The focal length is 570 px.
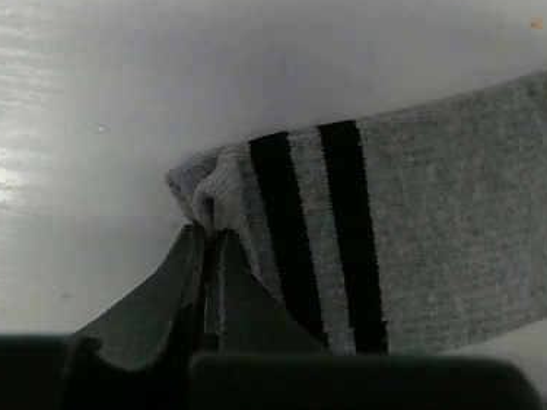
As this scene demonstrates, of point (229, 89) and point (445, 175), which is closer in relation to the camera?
point (229, 89)

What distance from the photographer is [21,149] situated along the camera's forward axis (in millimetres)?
142

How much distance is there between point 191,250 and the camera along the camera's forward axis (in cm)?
12.3

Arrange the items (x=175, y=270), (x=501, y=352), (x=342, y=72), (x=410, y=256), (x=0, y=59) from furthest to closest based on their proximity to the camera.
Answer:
(x=501, y=352)
(x=410, y=256)
(x=342, y=72)
(x=0, y=59)
(x=175, y=270)

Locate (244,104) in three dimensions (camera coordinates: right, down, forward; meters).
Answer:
(-0.008, -0.027, 0.152)

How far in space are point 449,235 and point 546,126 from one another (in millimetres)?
43

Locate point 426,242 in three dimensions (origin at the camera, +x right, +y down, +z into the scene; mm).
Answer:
(46, 11, 177)

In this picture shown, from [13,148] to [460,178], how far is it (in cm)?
12.6

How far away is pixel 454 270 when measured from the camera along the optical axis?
0.181m

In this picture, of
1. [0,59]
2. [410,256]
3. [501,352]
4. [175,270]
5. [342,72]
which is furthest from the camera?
[501,352]

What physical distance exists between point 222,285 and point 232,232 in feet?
0.125

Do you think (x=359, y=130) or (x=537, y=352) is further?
(x=537, y=352)

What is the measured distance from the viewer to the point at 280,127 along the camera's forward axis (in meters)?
0.157

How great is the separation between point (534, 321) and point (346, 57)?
11.1 cm

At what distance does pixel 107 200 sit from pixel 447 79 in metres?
0.101

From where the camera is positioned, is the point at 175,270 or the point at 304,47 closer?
the point at 175,270

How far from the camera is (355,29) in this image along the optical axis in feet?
0.501

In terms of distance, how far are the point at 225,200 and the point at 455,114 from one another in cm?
7.1

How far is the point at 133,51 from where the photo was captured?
0.461ft

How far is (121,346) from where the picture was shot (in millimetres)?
74

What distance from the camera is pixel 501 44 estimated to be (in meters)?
0.164

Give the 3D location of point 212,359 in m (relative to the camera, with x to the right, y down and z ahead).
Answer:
(-0.004, 0.009, 0.034)

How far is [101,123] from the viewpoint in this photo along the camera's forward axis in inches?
5.68
